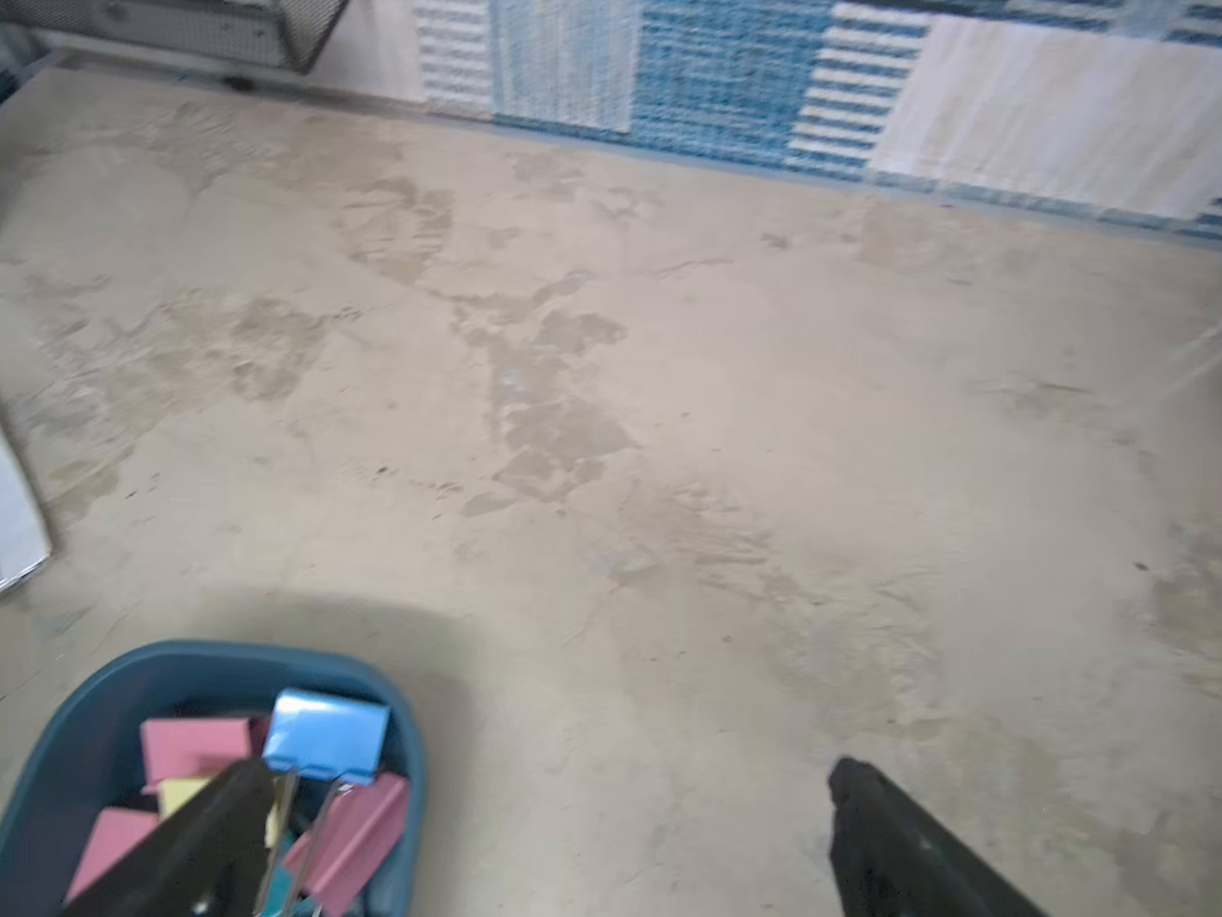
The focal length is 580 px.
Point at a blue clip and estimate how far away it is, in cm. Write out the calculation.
Pixel: (327, 733)
Opposite edges: (271, 728), (381, 747)
Apparent size = √((381 − 271)² + (747 − 728)²) = 112 px
Real size ≈ 5.1 cm
Depth = focal length × real size ÷ apparent size = 580 × 5.1 ÷ 112 = 26.4 cm
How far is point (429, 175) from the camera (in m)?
0.509
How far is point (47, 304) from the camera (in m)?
0.446
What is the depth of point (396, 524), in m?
0.358
